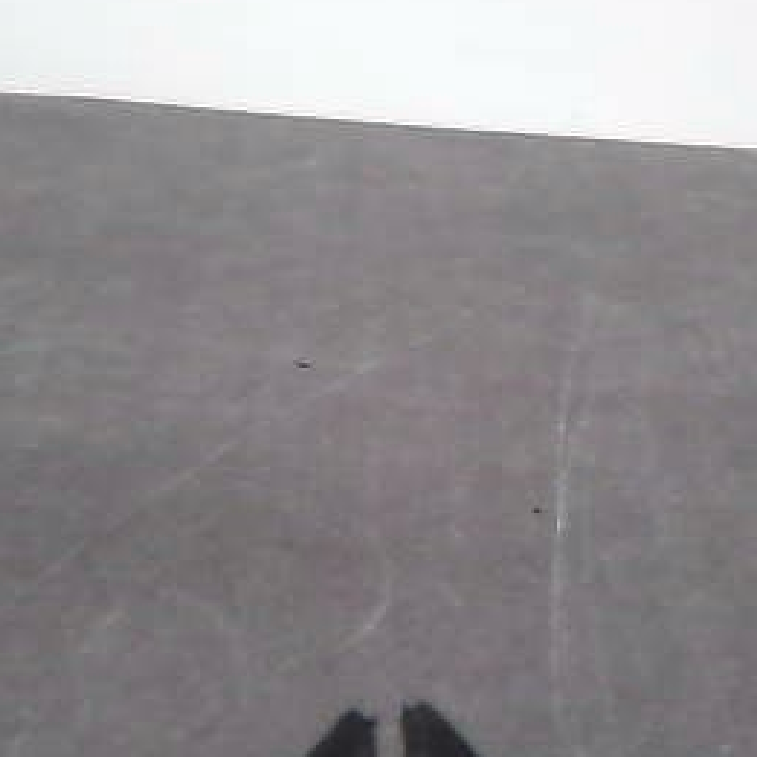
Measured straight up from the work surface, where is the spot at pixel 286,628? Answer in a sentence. Its height is 0.000 meters.
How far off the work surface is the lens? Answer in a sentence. It's 0.211 meters up.
